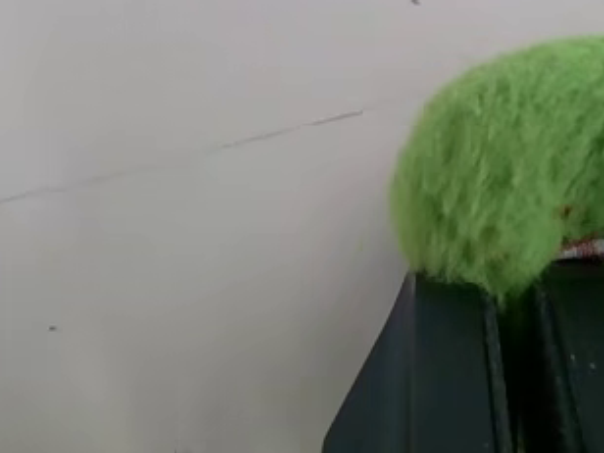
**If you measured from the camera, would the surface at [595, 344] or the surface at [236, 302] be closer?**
surface at [595, 344]

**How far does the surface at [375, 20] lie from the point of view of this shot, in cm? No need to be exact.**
30

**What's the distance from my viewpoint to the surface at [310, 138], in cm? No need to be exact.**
24

